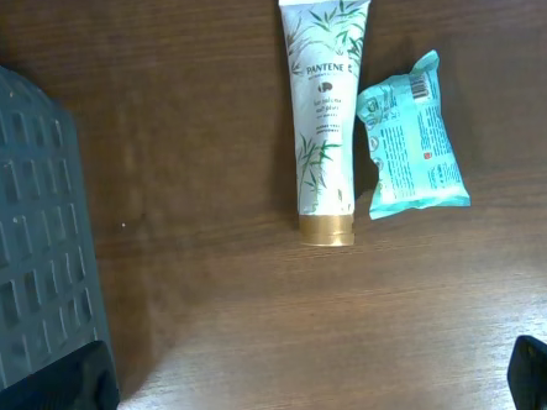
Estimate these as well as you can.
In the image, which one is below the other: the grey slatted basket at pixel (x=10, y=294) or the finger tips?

the finger tips

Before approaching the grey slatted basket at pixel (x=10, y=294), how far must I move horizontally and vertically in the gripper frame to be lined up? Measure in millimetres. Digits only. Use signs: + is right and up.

[-187, -76]

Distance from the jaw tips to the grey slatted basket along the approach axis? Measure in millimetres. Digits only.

127

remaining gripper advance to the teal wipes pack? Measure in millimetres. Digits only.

265

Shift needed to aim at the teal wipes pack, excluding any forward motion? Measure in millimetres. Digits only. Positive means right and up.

[+71, +4]

